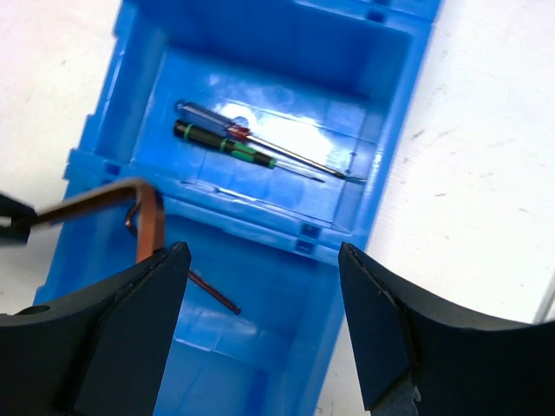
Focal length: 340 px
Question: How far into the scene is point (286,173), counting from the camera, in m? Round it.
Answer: From where the picture was taken, point (286,173) is about 0.32 m away.

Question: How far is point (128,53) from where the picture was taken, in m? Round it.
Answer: The distance between the camera and point (128,53) comes out to 0.28 m.

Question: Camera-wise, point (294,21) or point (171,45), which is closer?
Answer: Looking at point (294,21) and point (171,45), the camera sits closer to point (294,21).

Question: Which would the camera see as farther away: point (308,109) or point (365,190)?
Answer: Of point (308,109) and point (365,190), the one with the larger depth is point (308,109).

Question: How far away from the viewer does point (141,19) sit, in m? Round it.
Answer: The image puts point (141,19) at a depth of 0.28 m.

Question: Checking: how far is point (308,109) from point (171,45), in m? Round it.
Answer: The actual distance between point (308,109) and point (171,45) is close to 0.15 m.

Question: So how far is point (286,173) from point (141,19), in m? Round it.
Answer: Between point (286,173) and point (141,19), the distance is 0.18 m.

